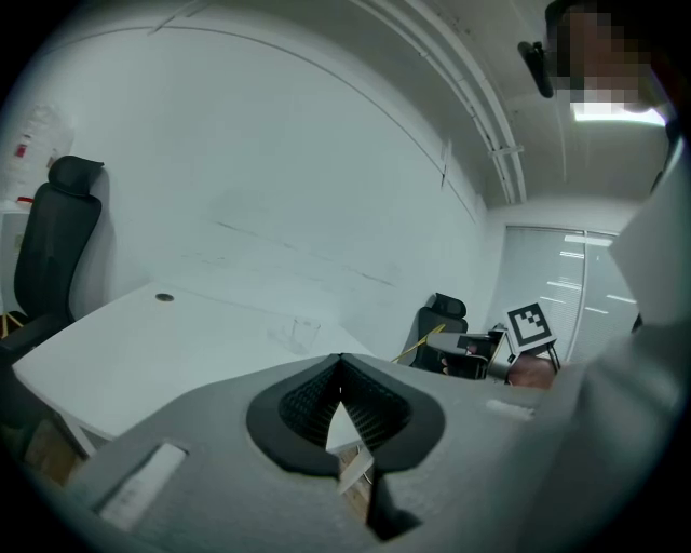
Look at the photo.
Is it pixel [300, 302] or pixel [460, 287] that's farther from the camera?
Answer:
Pixel [460, 287] is the farther one.
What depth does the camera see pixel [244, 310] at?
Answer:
It's about 23.6 inches away.
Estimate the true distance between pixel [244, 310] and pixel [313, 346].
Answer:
Straight line: 12.7 inches.
